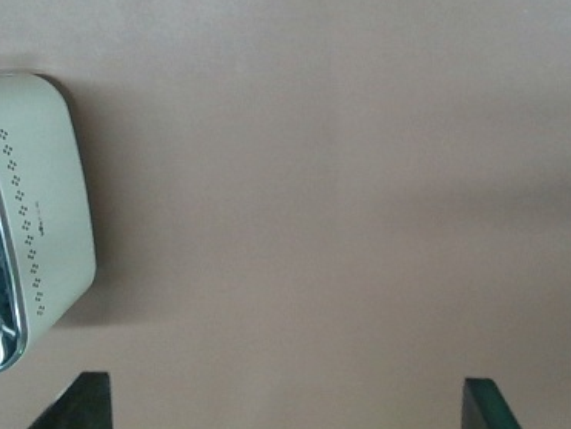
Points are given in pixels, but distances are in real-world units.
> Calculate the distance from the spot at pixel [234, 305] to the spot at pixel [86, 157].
Around 23 centimeters.
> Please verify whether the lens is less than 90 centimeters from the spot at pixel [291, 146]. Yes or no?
yes
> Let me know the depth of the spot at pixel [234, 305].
The camera is 69 centimeters from the spot at pixel [234, 305].
